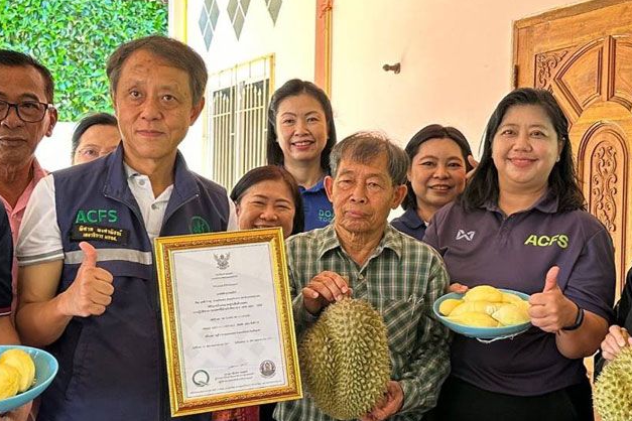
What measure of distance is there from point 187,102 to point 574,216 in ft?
3.87

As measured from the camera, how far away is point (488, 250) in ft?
8.55

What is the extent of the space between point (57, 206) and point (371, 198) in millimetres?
849

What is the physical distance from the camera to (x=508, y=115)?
2.62 meters

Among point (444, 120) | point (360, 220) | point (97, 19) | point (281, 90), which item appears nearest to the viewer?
point (360, 220)

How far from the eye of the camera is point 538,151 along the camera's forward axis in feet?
8.39

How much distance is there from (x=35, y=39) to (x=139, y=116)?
8844 mm

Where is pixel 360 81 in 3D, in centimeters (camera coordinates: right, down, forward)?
(33, -95, 640)

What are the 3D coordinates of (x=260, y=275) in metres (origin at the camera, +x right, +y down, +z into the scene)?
(-0.14, 0.16, 2.14)

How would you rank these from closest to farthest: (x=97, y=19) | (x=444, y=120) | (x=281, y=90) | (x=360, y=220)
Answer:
(x=360, y=220)
(x=281, y=90)
(x=444, y=120)
(x=97, y=19)

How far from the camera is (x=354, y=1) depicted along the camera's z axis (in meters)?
6.48

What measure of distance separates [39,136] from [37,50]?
7.94 metres

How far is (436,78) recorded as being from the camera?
542 cm

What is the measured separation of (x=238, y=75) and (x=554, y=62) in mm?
4902

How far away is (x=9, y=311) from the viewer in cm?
230

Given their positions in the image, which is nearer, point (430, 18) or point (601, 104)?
point (601, 104)

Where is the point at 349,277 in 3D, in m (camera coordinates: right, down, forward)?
(0.10, 0.20, 2.49)

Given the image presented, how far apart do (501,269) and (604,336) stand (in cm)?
36

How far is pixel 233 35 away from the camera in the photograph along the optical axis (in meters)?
8.92

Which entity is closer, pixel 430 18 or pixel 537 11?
pixel 537 11

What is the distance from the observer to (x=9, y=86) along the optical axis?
10.1ft

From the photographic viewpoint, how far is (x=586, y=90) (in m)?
4.07

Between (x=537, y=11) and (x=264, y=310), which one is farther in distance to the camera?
(x=537, y=11)
